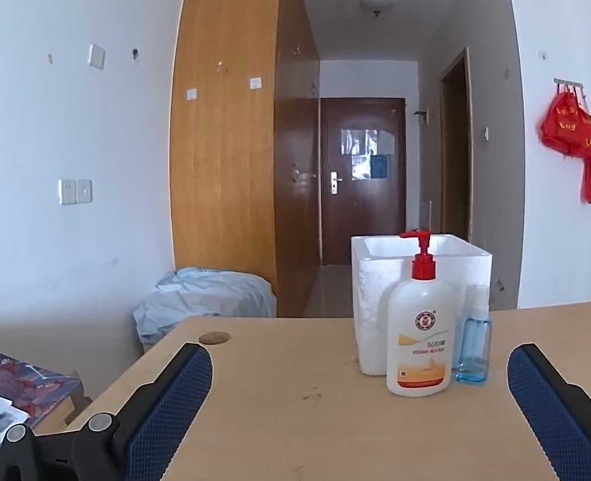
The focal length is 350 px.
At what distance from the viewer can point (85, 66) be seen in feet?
3.47

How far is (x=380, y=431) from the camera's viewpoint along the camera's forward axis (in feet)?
1.07

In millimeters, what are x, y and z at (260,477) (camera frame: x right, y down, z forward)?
(-42, 214, 272)

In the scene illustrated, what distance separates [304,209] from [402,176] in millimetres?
1789

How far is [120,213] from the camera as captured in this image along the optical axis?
140.8cm

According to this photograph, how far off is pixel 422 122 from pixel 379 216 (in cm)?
124.4

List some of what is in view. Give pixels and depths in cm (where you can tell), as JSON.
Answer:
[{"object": "wooden table", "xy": [333, 464], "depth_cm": 28.2}, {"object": "small blue spray bottle", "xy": [472, 349], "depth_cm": 38.4}, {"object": "white pump bottle", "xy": [419, 338], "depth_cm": 36.2}, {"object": "wooden wardrobe", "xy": [231, 129], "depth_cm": 175.1}, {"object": "open white foam box", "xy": [386, 296]}]

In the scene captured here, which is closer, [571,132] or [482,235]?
[571,132]

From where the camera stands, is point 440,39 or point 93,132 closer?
point 93,132

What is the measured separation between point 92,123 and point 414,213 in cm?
368.4

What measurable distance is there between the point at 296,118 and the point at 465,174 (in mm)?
1586

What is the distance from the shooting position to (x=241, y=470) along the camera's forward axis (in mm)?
281

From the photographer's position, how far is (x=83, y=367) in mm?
1095

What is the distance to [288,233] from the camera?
2.20 metres

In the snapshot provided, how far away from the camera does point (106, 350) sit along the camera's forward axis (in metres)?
1.25

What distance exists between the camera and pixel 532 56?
1.34m

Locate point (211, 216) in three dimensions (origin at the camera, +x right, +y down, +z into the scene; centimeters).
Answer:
(-44.5, -12.7, 183.6)

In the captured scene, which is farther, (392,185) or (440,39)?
(392,185)
